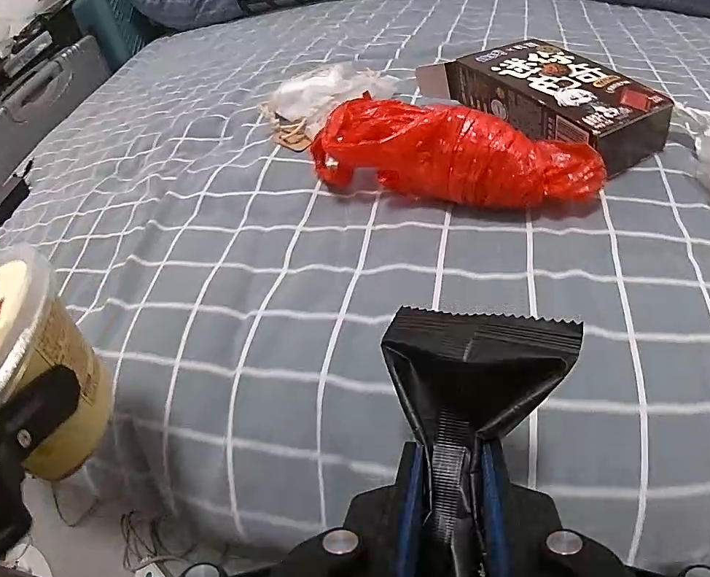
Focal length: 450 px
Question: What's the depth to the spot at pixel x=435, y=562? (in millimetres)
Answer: 95 mm

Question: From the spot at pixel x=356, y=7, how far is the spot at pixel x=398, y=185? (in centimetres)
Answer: 62.4 cm

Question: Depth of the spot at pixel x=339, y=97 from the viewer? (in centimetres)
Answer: 36.1 cm

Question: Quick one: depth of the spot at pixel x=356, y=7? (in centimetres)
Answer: 71.7 cm

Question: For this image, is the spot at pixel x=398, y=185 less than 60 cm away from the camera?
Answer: yes

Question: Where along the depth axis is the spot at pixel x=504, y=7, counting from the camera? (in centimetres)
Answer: 59.4 cm

